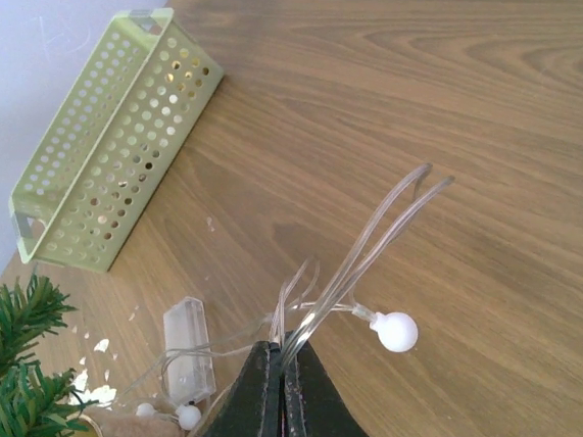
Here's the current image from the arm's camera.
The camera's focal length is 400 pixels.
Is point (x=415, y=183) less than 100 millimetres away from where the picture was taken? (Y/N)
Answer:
N
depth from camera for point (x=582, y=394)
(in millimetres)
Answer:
about 162 millimetres
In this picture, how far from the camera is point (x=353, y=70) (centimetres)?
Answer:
about 31.9 centimetres
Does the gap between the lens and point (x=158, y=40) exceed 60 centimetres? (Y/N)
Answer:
N
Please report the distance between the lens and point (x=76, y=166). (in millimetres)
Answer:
about 561 millimetres
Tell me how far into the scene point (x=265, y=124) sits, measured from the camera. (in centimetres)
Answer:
about 36.5 centimetres
